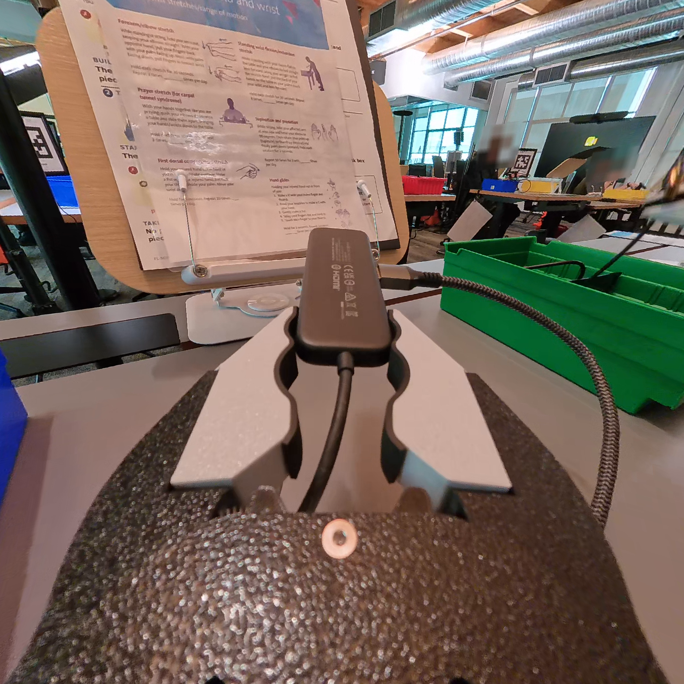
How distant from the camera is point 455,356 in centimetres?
35.0

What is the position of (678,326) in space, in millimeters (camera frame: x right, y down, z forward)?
(266, -12, 226)

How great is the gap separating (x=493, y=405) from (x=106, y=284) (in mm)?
2987

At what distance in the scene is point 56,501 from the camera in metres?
0.184

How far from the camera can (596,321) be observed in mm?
275

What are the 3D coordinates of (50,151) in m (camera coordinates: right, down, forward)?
(-1.746, -1.138, 1.718)

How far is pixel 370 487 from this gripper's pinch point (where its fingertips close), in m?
0.128

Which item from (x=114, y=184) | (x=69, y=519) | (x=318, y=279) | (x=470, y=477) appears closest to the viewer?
(x=470, y=477)

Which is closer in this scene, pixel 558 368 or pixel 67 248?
pixel 558 368

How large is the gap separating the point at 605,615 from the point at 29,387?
0.406 meters

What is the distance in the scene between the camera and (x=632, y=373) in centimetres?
26.2

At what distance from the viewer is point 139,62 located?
0.813ft

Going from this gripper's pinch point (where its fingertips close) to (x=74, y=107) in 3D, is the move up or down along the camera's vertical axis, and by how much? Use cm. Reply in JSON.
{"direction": "up", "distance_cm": 17.3}

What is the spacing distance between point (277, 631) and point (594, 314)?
350 mm

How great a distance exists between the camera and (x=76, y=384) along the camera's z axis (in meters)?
0.279

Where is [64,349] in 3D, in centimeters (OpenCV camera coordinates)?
(-31.5, 0.9, 32.6)

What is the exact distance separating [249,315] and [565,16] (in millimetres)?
6911

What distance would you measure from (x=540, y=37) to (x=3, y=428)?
7378 millimetres

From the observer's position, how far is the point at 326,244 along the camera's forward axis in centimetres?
17.1

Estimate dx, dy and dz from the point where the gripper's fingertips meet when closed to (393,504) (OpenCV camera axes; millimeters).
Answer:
(34, 123, 39)

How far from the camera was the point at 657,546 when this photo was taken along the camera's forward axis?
17.6cm

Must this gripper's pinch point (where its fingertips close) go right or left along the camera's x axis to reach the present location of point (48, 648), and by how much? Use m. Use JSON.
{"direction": "left", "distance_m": 0.042}

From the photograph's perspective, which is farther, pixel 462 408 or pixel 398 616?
pixel 462 408

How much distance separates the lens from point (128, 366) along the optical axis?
0.307m

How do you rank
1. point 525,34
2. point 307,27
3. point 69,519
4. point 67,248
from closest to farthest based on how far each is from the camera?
point 69,519 < point 307,27 < point 67,248 < point 525,34

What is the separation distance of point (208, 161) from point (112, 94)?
0.265 ft

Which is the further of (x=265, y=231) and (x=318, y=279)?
(x=265, y=231)
